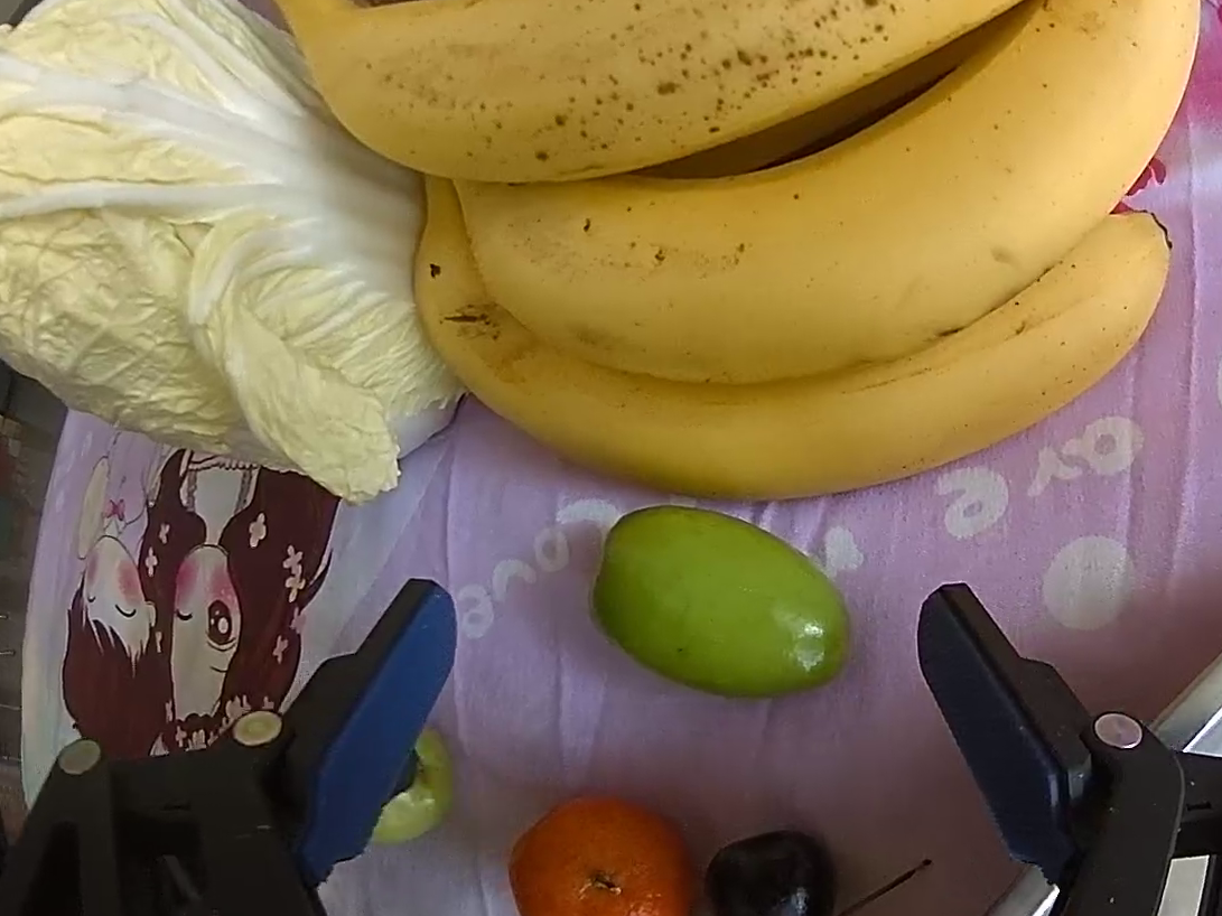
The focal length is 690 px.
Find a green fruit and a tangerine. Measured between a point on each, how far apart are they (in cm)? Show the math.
Green fruit: at (720, 607), depth ≈ 12.6 cm
Tangerine: at (602, 875), depth ≈ 11.4 cm
Difference in the image plane ≈ 6.1 cm
Depth difference = 12.6 - 11.4 = 1.2 cm
Straight-line distance = sqrt(difference in the image plane^2 + depth difference^2) = sqrt(6.1^2 + 1.2^2) = 6.2 cm
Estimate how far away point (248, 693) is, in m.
0.21
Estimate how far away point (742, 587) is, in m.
0.13
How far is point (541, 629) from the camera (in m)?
0.17
